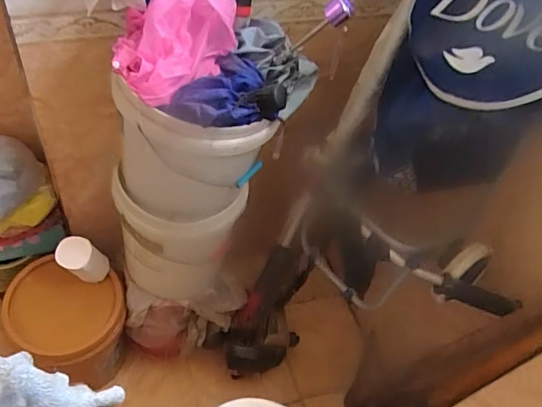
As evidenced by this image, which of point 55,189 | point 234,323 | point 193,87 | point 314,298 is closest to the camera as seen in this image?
point 193,87

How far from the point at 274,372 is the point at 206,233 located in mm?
695

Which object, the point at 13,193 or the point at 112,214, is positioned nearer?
the point at 13,193

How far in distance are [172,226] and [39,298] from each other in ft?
1.588

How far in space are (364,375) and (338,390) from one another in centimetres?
8.6

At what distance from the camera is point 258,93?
0.681m

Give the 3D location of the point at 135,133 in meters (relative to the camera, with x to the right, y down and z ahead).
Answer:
(-0.226, -0.116, 0.748)

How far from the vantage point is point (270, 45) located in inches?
29.59

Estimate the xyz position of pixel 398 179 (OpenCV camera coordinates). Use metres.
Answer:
(0.226, -0.041, 0.893)

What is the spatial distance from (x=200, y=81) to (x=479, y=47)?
0.394 meters

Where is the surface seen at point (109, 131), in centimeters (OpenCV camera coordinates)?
(-35.2, -15.7, 97.5)

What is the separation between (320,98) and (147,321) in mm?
713

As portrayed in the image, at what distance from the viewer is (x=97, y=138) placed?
0.990 meters

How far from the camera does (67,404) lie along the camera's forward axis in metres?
0.375

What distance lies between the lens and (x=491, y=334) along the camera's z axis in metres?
0.905

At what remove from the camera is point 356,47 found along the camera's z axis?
1089 mm

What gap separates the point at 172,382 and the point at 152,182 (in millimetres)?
746

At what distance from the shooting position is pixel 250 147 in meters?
0.746

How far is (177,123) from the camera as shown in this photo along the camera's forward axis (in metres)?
0.692

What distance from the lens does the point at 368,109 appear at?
947 mm

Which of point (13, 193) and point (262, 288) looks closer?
point (13, 193)

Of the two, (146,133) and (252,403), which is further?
(252,403)

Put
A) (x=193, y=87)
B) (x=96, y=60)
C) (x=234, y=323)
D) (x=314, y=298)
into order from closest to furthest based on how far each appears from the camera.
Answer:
1. (x=193, y=87)
2. (x=96, y=60)
3. (x=234, y=323)
4. (x=314, y=298)
